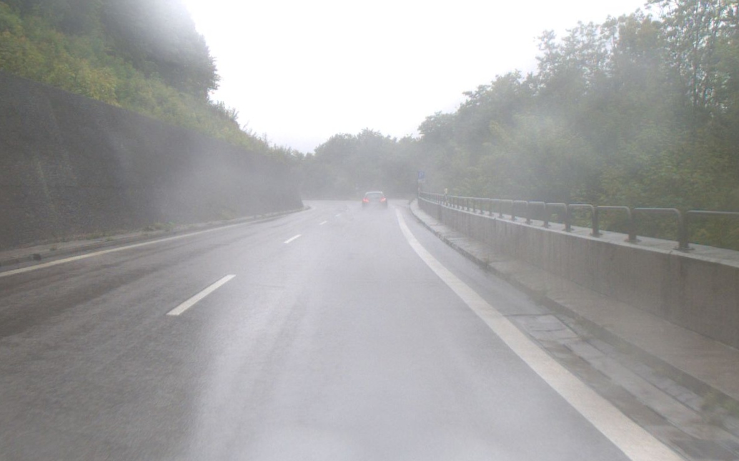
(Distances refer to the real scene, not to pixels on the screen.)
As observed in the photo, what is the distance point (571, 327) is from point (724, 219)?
38.0 feet

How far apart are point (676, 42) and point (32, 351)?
61747 millimetres

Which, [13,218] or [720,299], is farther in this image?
[13,218]

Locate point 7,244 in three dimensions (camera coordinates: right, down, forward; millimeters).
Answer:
(-8215, 312, 22738)

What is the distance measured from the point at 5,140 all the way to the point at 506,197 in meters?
29.9

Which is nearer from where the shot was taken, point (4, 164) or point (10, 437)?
point (10, 437)

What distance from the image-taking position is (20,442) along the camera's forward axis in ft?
20.2

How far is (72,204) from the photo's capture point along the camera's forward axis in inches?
1122

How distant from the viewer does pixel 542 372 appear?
8.94 m

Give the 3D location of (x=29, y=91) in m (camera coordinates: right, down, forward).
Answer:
(-9.50, -3.70, 27.84)

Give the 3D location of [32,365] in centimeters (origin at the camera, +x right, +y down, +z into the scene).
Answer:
(-294, 112, 879)

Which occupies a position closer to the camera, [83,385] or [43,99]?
[83,385]

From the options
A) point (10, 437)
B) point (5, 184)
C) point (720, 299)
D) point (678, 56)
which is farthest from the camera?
point (678, 56)

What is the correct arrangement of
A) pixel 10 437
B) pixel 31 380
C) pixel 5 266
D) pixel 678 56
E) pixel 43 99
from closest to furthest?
pixel 10 437, pixel 31 380, pixel 5 266, pixel 43 99, pixel 678 56

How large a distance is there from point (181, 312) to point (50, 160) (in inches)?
654

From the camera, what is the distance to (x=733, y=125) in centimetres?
4005

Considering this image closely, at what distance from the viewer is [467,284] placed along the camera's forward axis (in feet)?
55.3

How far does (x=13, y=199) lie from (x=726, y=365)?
62.4ft

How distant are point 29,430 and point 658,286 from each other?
714 centimetres

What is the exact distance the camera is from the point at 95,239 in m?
29.6

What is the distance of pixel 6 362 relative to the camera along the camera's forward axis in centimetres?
890

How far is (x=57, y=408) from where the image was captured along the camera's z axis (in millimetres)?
7113

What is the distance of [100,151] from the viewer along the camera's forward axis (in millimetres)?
33424
